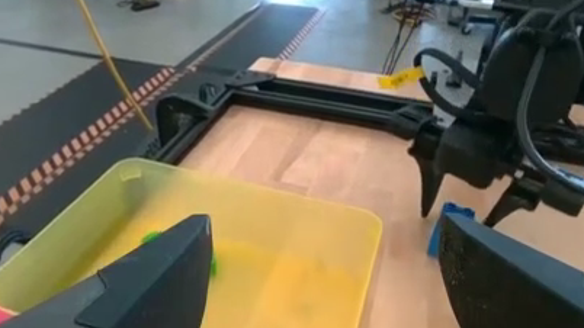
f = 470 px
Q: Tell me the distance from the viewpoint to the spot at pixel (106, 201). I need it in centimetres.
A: 42.9 cm
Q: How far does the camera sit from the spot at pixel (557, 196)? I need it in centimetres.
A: 38.3 cm
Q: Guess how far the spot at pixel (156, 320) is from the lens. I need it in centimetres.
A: 7.4 cm
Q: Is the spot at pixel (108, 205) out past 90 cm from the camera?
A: No
